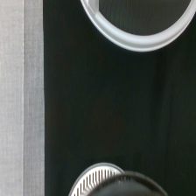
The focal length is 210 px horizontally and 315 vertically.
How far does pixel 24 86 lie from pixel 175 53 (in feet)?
1.08

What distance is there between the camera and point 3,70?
0.45 metres

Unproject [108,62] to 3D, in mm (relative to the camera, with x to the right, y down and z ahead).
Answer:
(15, -52, 469)

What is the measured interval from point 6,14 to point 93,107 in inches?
9.13

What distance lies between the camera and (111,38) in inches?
18.26

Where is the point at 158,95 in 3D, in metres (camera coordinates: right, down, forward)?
(0.122, -0.004, 0.463)

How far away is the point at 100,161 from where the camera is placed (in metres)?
0.44

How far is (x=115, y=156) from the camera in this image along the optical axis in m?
0.44

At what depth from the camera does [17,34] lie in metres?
0.47

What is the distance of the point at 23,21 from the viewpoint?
472 mm

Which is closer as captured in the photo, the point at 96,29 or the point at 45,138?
the point at 45,138

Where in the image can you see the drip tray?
(94, 181)

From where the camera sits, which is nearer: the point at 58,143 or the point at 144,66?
the point at 58,143

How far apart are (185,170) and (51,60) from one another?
31.7 cm

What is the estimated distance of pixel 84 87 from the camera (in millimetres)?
457

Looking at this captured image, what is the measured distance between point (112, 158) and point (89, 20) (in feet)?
0.68

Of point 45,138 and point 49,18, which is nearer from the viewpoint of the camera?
point 45,138

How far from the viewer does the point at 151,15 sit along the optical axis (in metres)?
0.47
